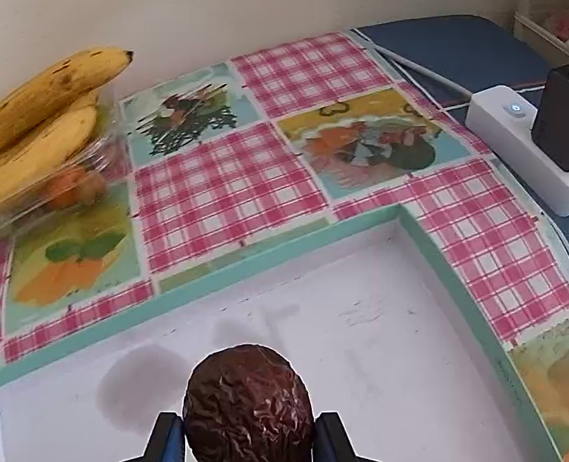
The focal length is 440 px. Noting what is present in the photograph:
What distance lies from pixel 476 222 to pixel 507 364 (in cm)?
10.5

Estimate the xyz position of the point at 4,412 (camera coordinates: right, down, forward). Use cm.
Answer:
(-18.0, 11.0, 21.8)

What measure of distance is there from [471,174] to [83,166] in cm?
26.9

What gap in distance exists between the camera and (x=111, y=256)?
28.1 centimetres

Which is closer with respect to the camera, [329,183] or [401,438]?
[401,438]

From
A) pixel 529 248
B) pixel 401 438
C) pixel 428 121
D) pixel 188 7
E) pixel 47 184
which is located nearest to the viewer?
pixel 401 438

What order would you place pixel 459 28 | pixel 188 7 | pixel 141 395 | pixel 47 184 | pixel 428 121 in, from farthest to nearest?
pixel 459 28 → pixel 188 7 → pixel 428 121 → pixel 47 184 → pixel 141 395

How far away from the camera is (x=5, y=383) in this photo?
21.4 centimetres

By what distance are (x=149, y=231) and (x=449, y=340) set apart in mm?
204

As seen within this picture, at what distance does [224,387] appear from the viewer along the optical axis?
0.334 ft

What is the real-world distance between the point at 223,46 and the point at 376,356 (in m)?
0.35

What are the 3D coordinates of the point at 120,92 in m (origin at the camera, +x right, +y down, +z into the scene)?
(-0.166, -0.152, 0.418)

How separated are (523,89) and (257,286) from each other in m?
0.32

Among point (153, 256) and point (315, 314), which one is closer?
point (315, 314)

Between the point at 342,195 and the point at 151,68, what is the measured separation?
10.27 inches

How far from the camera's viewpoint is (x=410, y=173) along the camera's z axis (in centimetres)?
28.6

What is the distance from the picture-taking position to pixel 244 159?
1.072 feet

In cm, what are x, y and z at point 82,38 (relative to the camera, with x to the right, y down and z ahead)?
(-18.9, -19.9, 36.5)

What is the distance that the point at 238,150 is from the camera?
1.106 feet

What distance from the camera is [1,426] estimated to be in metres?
0.21

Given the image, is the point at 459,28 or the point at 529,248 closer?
the point at 529,248

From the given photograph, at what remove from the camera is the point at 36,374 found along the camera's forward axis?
22.1cm

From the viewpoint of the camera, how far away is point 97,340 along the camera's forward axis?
0.23 m
